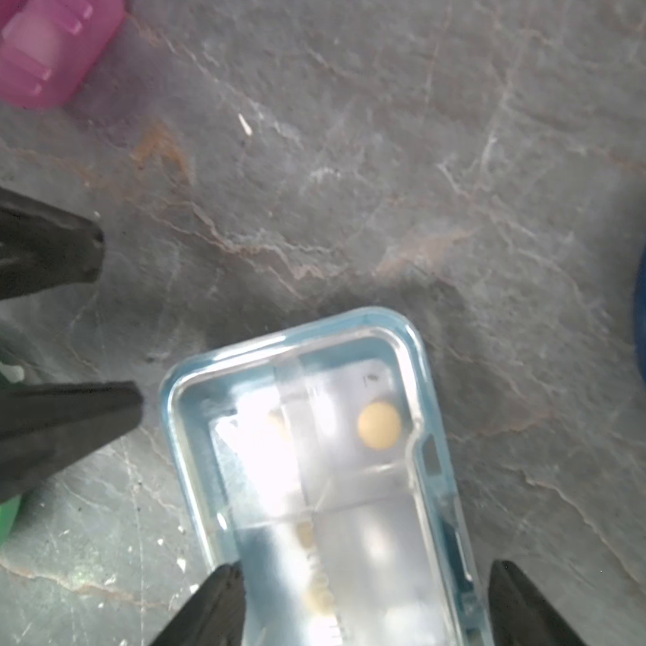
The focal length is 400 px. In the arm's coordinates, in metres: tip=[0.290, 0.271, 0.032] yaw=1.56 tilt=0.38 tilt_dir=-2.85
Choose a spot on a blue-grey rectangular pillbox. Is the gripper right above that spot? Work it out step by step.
Blue-grey rectangular pillbox: at (338, 494)
Spot straight below the gripper: (374, 548)
Gap right in the image: about -0.010 m
Gap up in the image: about 0.014 m
Image right, in the arm's axes = (cos(yaw), sin(yaw)) = (cos(1.56), sin(1.56)) = (0.011, 1.000)
Image up, in the arm's axes = (-sin(yaw), cos(yaw)) = (-1.000, 0.011)
Move = gap right * image right + gap up * image up = -0.010 * (0.011, 1.000) + 0.014 * (-1.000, 0.011) = (-0.014, -0.010) m
Goal = tip + move = (0.290, 0.271) + (-0.014, -0.010) = (0.276, 0.261) m
Distance to move = sqrt((-0.014)^2 + (-0.010)^2) = 0.017 m
Lined up (within 0.02 m)? 0.017 < 0.02, so yes
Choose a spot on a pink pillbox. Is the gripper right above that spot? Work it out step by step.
Pink pillbox: at (22, 44)
Spot straight below the gripper: (374, 548)
Gap right in the image: about -0.082 m
Gap up in the image: about 0.118 m
Image right, in the arm's axes = (cos(yaw), sin(yaw)) = (cos(1.56), sin(1.56)) = (0.011, 1.000)
Image up, in the arm's axes = (-sin(yaw), cos(yaw)) = (-1.000, 0.011)
Move = gap right * image right + gap up * image up = -0.082 * (0.011, 1.000) + 0.118 * (-1.000, 0.011) = (-0.119, -0.081) m
Goal = tip + move = (0.290, 0.271) + (-0.119, -0.081) = (0.171, 0.190) m
Distance to move = sqrt((-0.119)^2 + (-0.081)^2) = 0.144 m
Lined up (within 0.02 m)? 0.144 >= 0.02, so no
